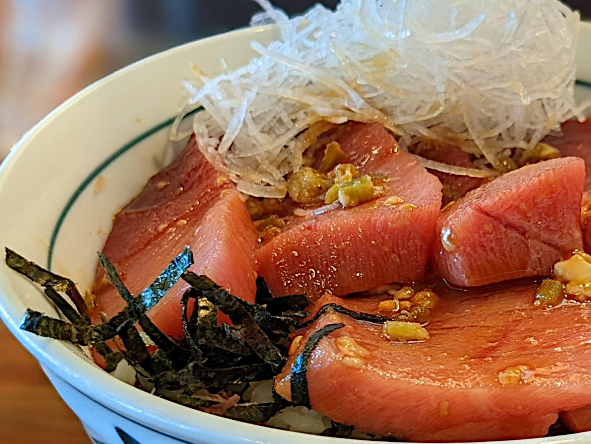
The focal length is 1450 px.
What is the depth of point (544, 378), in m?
0.25
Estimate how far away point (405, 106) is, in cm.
30.8
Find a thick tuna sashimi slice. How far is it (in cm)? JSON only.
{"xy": [471, 366], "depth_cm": 25.3}
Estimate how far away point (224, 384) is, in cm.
26.0
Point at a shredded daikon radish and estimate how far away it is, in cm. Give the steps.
Position in the image: (398, 67)
Endpoints: (175, 122), (579, 21)
Apparent size = sqrt((579 - 175)**2 + (122 - 21)**2) = 416 px
Real size ~ 8.9 cm
Depth = focal length * real size / apparent size = 1450 * 8.9 / 416 = 31.0 cm
